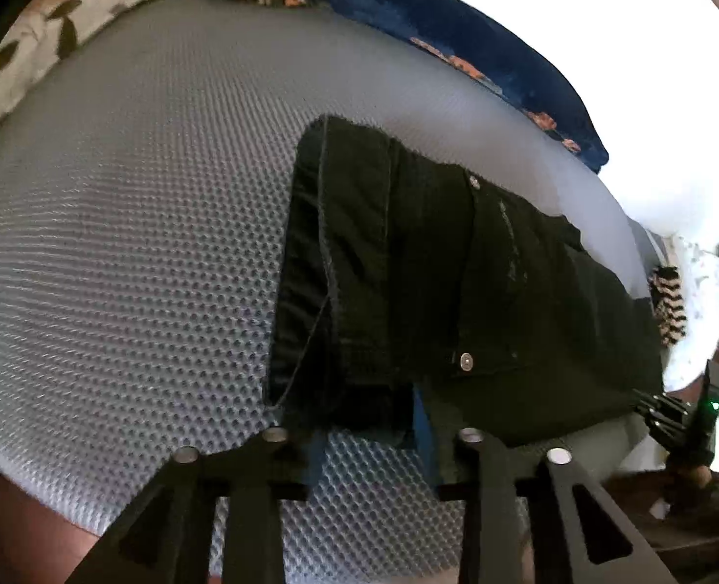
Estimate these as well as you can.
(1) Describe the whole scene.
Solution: A folded black garment with metal buttons lies on a grey, mesh-textured surface. Dark blue fabric with orange flowers is at the top, and a pale fabric with dark leaf shapes is in the upper left corner. Black gripper fingers reach in from the bottom, and another dark gripper-like device is at the right edge.
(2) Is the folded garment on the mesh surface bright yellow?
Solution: No, it's black.
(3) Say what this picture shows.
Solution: A robot gripper is positioned in front of a folded black garment on a grey textured surface.
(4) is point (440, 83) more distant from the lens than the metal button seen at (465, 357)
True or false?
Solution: true
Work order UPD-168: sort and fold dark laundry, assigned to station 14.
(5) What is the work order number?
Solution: The work order number is UPD-168.
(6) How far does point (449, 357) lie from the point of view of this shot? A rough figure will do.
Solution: 6 in
